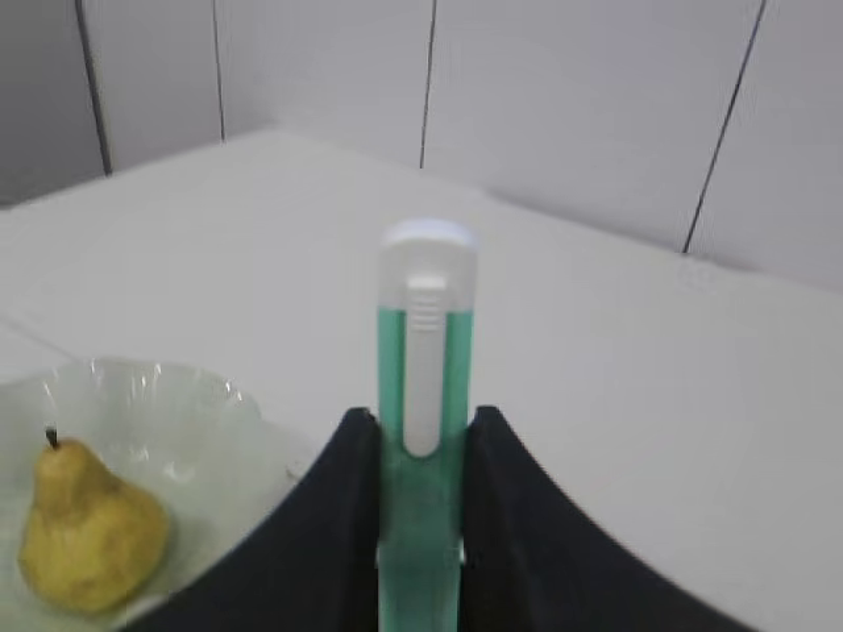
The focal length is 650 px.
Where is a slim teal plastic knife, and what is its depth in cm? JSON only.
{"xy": [428, 256], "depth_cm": 9.4}
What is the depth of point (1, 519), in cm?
40.1
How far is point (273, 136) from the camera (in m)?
1.110
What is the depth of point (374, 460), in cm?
10.3
